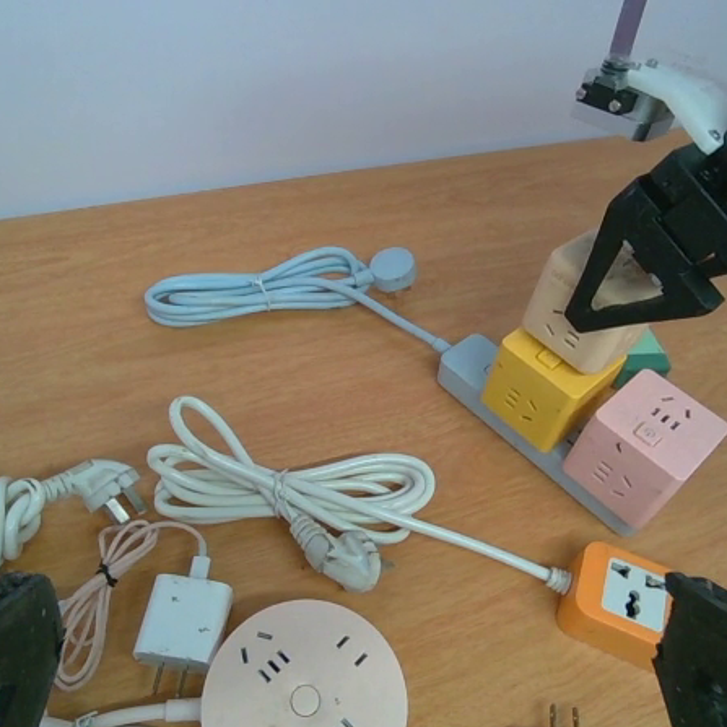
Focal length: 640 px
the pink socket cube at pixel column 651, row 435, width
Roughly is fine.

roughly 3 inches

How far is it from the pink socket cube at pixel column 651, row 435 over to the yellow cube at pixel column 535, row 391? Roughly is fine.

roughly 3 inches

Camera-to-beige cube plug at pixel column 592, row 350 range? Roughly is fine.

roughly 14 inches

